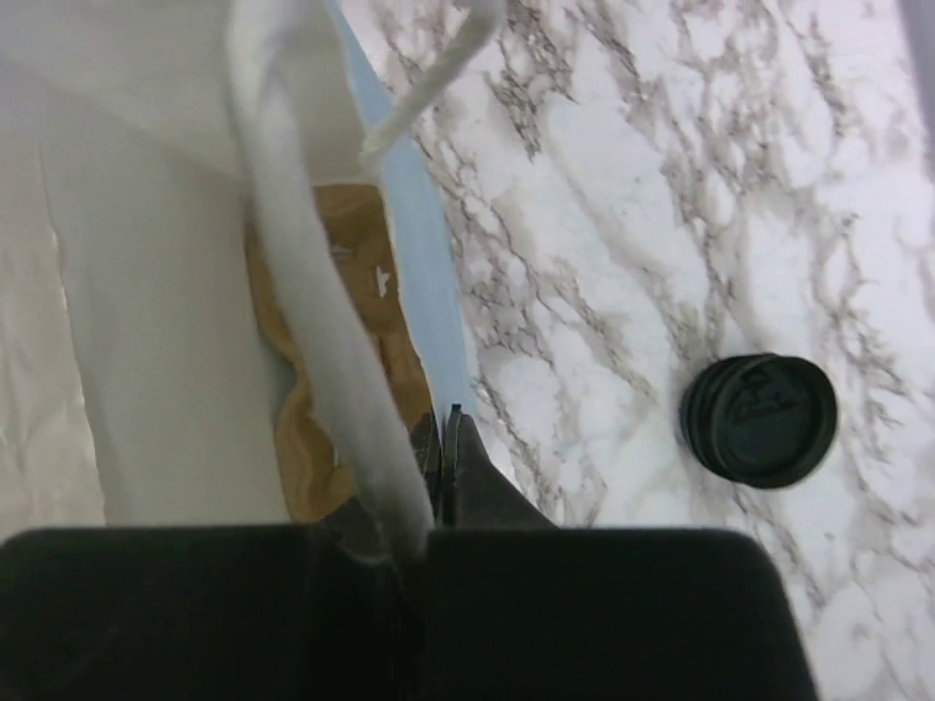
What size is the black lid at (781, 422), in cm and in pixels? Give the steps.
Physical size ≈ 10.0 cm
Edges: (684, 422), (836, 422)
Size in the image = 836 − 684 = 152 px
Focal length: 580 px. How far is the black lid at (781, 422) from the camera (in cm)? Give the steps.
Distance from the camera = focal length × physical size / size in the image = 580 × 10.0 / 152 = 38.2 cm
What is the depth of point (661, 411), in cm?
42.7
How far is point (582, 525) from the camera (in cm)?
41.8
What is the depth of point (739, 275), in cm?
43.9
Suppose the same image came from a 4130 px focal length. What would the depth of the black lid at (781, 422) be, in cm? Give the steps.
Distance from the camera = focal length × physical size / size in the image = 4130 × 10.0 / 152 = 271.7 cm
